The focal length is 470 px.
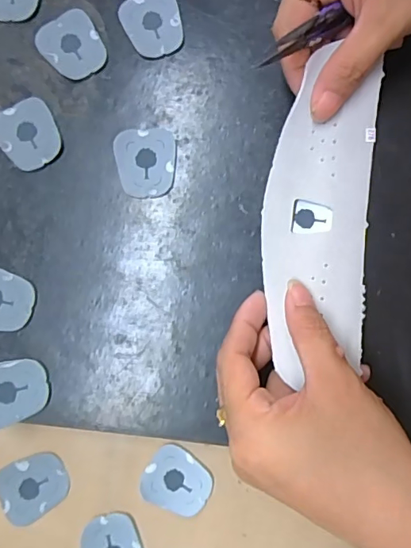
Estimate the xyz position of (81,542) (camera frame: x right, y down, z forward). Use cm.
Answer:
(-6.7, 14.8, 28.3)

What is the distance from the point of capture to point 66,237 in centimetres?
27.3

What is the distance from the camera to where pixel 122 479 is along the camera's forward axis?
0.286 metres

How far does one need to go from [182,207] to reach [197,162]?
0.089 ft

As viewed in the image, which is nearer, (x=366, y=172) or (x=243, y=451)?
(x=243, y=451)

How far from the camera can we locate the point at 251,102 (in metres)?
0.266

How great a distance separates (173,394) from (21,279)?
10.4cm

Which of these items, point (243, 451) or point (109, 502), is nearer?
point (243, 451)

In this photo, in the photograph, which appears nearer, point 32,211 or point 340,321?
point 340,321

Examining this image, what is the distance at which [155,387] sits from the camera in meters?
0.265

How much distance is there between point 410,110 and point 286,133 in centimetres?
7.9

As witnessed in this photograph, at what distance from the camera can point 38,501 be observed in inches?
11.41

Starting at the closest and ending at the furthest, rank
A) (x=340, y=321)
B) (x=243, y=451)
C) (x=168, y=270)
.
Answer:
(x=243, y=451) → (x=340, y=321) → (x=168, y=270)

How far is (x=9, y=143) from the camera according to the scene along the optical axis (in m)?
0.276

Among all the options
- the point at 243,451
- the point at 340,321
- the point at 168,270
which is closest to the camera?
the point at 243,451

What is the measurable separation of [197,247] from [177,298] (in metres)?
0.030

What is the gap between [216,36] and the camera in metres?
0.268

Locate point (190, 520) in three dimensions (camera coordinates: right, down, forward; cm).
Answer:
(-0.7, 13.9, 28.2)

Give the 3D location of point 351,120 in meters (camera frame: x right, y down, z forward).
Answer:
(0.079, -0.083, 0.245)

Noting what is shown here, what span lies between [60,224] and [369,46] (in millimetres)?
188

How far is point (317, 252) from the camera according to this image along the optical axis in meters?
0.252

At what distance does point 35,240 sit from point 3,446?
0.120 metres

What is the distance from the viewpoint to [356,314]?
0.243 metres
